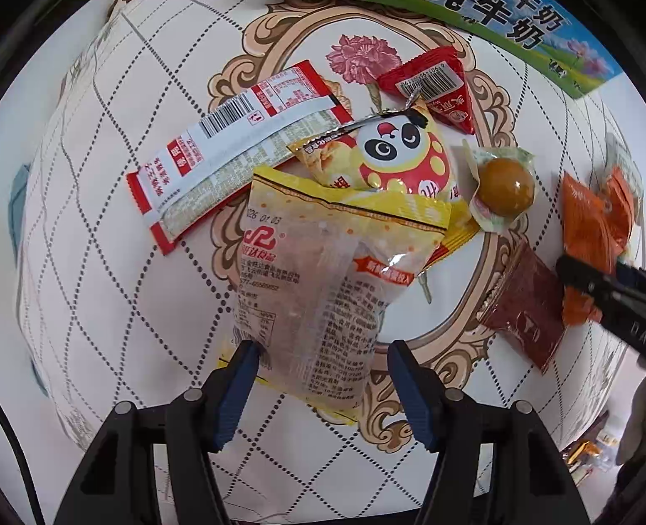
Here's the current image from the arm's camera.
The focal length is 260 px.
(1) how far between the red triangular packet at x=432, y=88 and pixel x=323, y=390
[centimeters] Digits only.
Solution: 17.0
(2) Tell me the distance between the long red-and-white packet at x=236, y=152 and the wrapped brown egg at x=505, y=186. [centimeters] Digits only.
Solution: 14.8
(3) Depth of the red triangular packet at x=432, y=88 from the viewer, in centimeters? Digits only.
Solution: 11.5
(4) Estimate the distance from the camera to pixel x=473, y=193. [centimeters] Digits only.
Solution: 12.5
